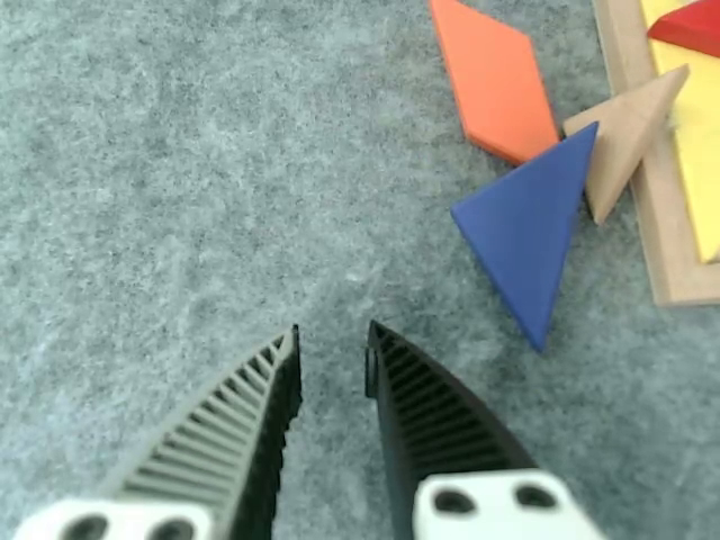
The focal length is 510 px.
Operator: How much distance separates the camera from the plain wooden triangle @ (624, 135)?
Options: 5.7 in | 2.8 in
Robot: 5.7 in
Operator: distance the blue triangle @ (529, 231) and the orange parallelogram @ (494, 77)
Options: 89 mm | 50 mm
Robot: 50 mm
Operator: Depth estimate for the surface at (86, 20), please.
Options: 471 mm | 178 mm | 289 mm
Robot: 178 mm
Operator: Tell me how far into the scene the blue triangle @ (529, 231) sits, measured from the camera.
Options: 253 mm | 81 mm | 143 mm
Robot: 143 mm
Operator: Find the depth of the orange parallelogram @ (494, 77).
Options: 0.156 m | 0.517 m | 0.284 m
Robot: 0.156 m
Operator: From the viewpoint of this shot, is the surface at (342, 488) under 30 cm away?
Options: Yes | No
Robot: Yes
